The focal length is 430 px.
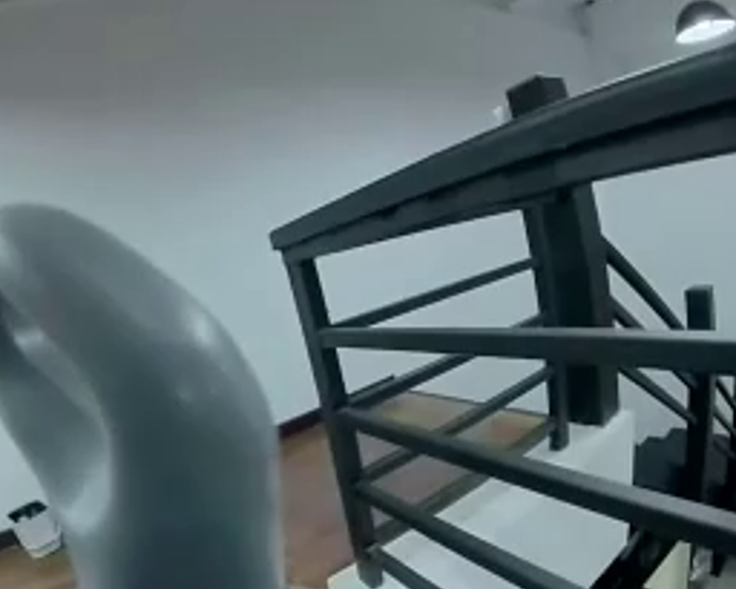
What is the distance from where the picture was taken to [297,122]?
2411 mm

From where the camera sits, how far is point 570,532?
1.354 metres

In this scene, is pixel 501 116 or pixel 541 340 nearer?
pixel 541 340

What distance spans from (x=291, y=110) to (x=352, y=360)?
4.823 ft

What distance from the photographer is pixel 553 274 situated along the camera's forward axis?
1.412 metres

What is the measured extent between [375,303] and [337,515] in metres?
1.396

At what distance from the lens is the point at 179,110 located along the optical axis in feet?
6.601

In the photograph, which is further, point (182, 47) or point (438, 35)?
point (438, 35)

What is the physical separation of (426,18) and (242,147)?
74.81 inches

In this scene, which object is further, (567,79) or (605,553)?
(567,79)

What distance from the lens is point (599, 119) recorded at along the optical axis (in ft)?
1.230

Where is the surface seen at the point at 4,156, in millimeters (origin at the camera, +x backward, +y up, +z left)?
(-1501, 710, 1576)

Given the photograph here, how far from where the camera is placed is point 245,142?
2219 millimetres

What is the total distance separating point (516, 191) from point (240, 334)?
1.889 metres

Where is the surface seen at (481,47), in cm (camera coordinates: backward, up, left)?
(-345.3, 197.1, -98.0)

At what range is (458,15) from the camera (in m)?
3.329

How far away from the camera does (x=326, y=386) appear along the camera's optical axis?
903mm

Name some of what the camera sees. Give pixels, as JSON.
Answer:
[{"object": "grey curved handle", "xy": [145, 484]}]
